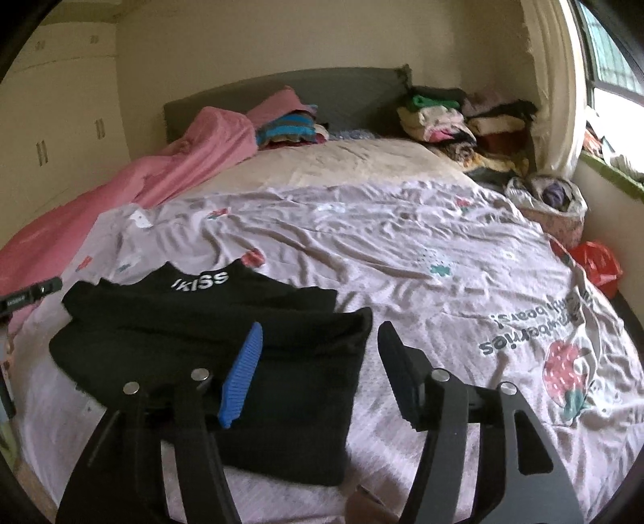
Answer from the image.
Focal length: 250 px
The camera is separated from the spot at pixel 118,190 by 25 in.
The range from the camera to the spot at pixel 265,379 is 7 in.
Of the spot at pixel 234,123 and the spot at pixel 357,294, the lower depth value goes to the spot at pixel 357,294.
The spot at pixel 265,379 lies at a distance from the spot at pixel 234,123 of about 59 in.
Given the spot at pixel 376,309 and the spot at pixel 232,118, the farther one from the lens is the spot at pixel 232,118.
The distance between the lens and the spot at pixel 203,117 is 45 in.
